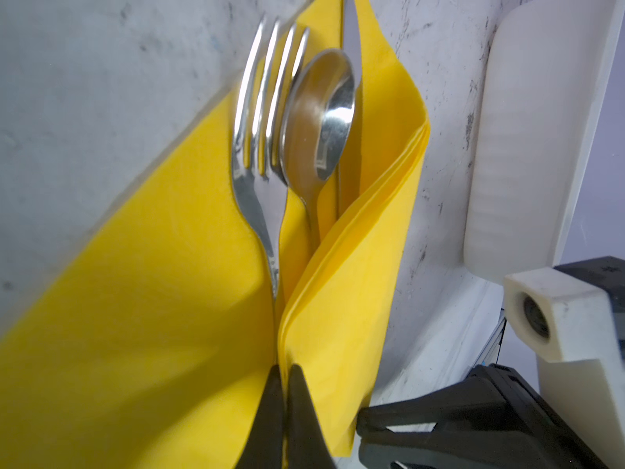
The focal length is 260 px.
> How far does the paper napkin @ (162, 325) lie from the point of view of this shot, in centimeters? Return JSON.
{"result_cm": 7.4}
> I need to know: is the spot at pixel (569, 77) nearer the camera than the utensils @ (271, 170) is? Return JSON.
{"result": false}
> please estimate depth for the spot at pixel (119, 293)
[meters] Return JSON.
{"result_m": 0.064}
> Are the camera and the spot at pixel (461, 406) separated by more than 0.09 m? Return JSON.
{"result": true}
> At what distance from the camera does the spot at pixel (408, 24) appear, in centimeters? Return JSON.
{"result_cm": 13.9}
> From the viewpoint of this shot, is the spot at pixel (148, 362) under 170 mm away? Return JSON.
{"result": true}
